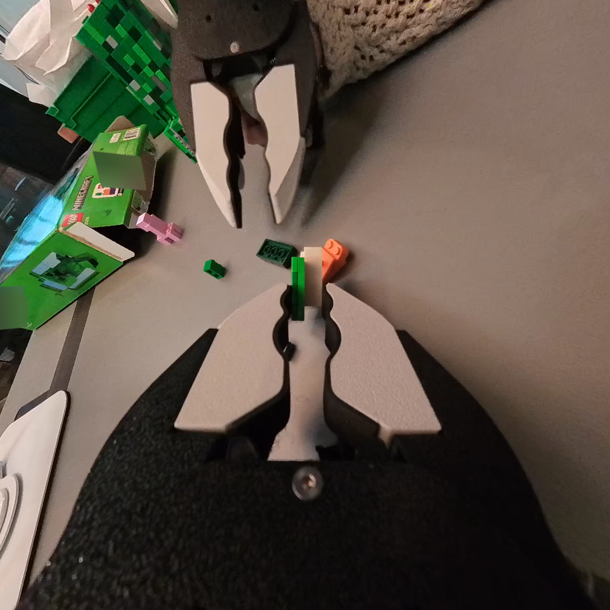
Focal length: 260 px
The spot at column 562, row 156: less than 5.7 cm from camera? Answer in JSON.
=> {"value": false}
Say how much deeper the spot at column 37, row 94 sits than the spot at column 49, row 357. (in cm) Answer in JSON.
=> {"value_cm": 7.9}
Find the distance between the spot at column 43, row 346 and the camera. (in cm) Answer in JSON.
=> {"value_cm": 39.2}
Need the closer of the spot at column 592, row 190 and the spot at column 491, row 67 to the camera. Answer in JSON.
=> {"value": "spot at column 592, row 190"}
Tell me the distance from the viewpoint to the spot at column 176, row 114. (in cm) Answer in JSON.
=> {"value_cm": 31.6}
